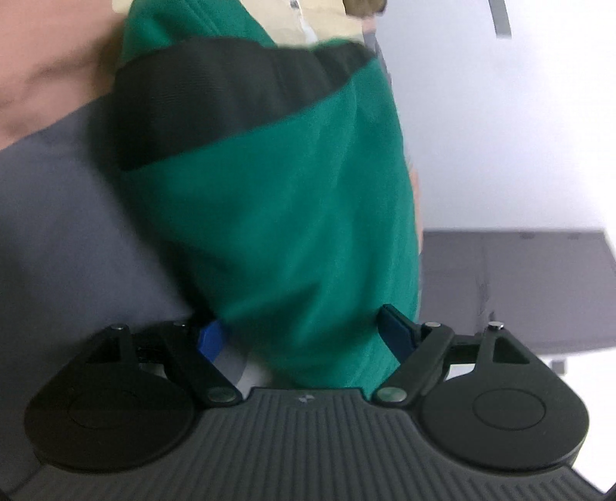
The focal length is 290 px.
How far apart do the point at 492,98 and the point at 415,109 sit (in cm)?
48.7

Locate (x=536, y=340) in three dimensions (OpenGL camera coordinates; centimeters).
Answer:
(120.3, -49.5, -110.5)

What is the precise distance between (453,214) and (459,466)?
208.2cm

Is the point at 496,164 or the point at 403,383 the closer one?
the point at 403,383

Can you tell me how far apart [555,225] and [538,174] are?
1.583 ft

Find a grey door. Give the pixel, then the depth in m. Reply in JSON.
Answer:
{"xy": [520, 285], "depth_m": 1.376}

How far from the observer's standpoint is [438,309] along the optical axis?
1.493 metres

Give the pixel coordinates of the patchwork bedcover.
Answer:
(58, 239)

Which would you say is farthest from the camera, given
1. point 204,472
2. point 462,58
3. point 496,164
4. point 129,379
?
point 496,164

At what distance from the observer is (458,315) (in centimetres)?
141.4

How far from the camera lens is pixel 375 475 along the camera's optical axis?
0.125 ft

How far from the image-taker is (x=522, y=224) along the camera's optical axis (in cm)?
166.1

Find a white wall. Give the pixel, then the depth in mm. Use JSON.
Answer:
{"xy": [501, 135], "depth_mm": 1344}

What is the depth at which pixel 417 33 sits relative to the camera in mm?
1123

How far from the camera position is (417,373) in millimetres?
69

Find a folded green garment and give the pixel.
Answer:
(277, 216)

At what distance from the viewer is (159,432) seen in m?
0.043

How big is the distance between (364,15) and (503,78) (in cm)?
131.0

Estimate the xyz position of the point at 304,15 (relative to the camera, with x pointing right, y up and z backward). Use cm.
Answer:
(-0.6, 25.3, -23.9)

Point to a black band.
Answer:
(216, 112)

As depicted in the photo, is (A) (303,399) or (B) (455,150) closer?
(A) (303,399)

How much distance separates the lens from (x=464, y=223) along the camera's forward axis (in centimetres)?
186.9
